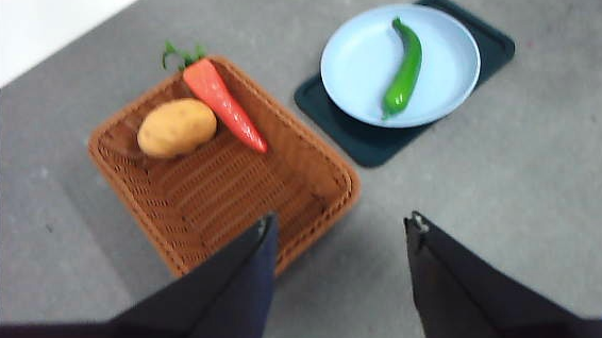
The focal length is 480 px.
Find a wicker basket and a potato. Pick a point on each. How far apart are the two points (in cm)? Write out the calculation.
Wicker basket: pixel (191, 202), depth ≈ 55.9 cm
Potato: pixel (180, 124), depth ≈ 55.6 cm
Offset in the image plane ≈ 9.1 cm
Depth offset = 55.9 − 55.6 = 0.3 cm
Distance = √(offset in the image plane² + depth offset²) = √(9.1² + 0.3²) = 9.1 cm
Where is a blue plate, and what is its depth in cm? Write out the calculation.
Position in the image: (362, 56)
Edges: (321, 65), (480, 65)
Apparent size = 480 − 321 = 159 px
Actual size ≈ 20.5 cm
Distance from the camera = focal length × actual size / apparent size = 480 × 20.5 / 159 = 61.9 cm
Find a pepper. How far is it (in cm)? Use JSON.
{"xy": [397, 96], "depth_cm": 59.1}
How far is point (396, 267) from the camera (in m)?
0.501
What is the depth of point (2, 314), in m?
0.528
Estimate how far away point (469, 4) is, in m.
0.694
